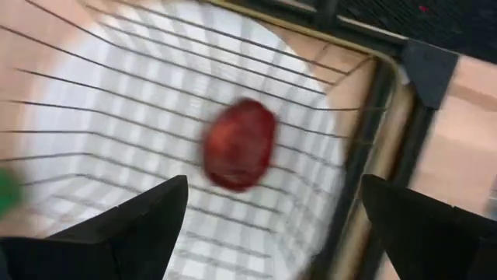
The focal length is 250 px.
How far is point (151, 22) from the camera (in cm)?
28.1
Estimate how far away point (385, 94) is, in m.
0.274
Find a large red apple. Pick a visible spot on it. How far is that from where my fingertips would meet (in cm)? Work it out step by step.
Where the fingertips would meet: pixel (273, 184), depth ≈ 10.9 cm
Large red apple: pixel (238, 140), depth ≈ 21.2 cm
Ahead = object depth − fingertip depth = 21.2 − 10.9 = 10.3 cm
Right of the fingertips ≈ -1.9 cm
Down from the fingertips ≈ -1.9 cm
Straight-line distance = √(ahead² + right² + down²) = √(10.3² + (-1.9)² + (-1.9)²) = 10.6 cm
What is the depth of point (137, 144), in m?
0.292
